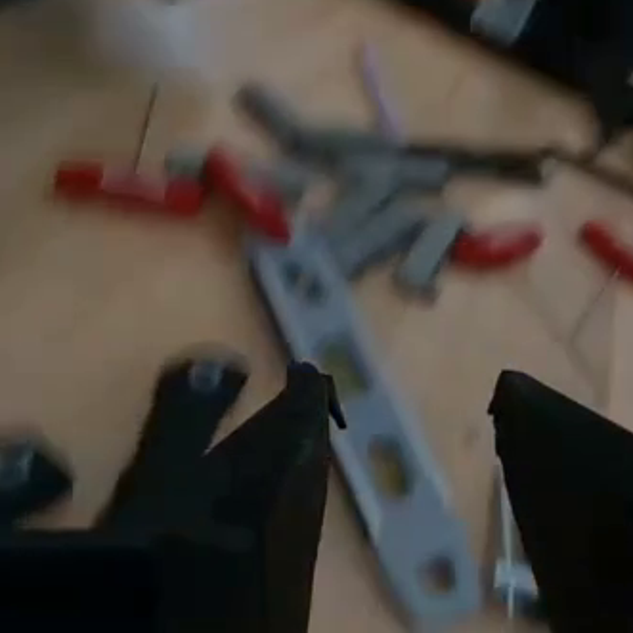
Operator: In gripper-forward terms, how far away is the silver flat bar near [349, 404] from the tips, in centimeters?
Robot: 15.8 centimetres
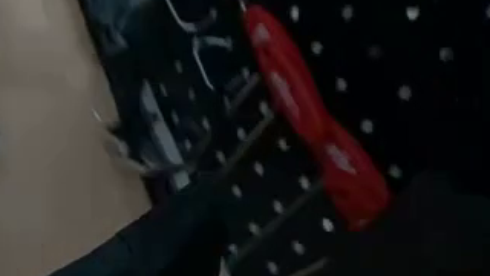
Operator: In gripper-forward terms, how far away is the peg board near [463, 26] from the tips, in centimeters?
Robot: 16.2 centimetres
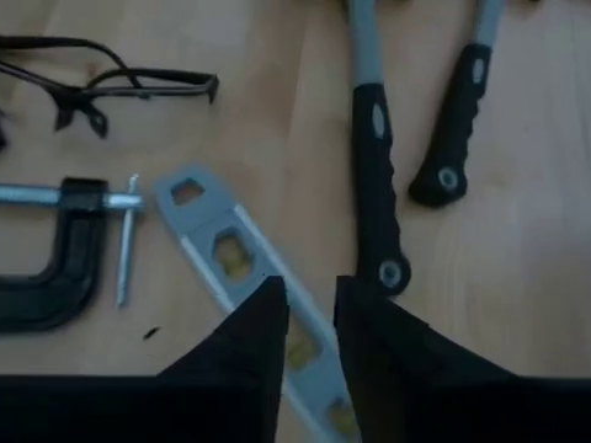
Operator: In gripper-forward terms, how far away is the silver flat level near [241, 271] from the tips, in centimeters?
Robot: 10.6 centimetres
